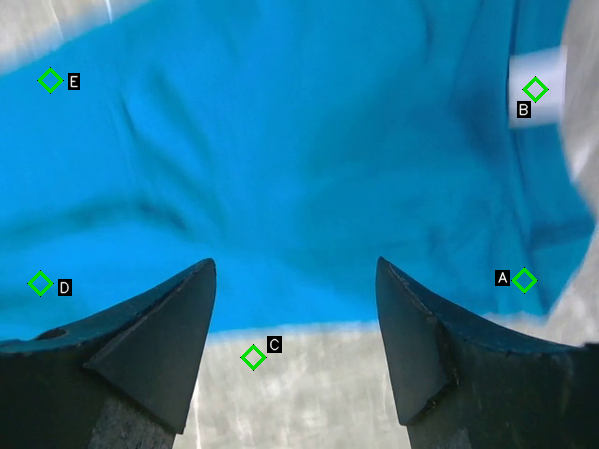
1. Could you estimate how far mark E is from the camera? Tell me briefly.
Looks like 208 millimetres.
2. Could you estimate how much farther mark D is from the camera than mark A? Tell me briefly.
41 millimetres farther.
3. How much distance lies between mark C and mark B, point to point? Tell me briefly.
Around 244 millimetres, point to point.
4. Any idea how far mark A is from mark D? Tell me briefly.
Estimated: 328 millimetres.
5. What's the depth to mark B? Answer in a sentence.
It's roughly 186 millimetres from the lens.
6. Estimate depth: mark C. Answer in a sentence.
That's 270 millimetres.
